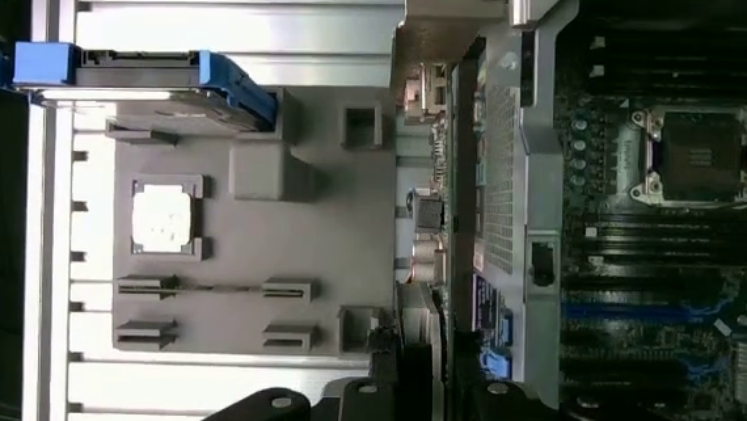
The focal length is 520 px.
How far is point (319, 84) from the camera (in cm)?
40.5
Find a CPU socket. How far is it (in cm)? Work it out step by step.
Position in the image: (700, 150)
Edges: (696, 108), (696, 206)
Span in pixels = 206 − 108 = 98 px
True span ≈ 7.3 cm
Depth = focal length × true span ÷ span in pixels = 520 × 7.3 ÷ 98 = 38.7 cm
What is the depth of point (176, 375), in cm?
40.5
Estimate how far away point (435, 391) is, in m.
0.133
